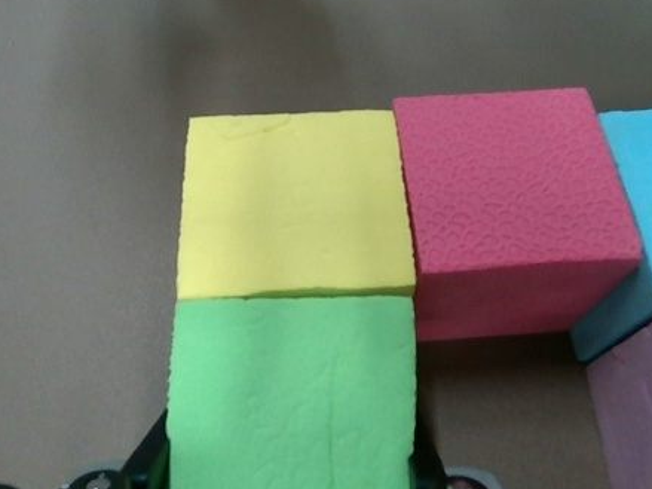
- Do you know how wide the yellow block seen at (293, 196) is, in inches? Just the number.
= 2.4
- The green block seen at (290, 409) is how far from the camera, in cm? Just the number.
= 13.5
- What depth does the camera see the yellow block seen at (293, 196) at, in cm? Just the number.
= 15.8
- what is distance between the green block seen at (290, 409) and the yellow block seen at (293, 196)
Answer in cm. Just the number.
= 5.6
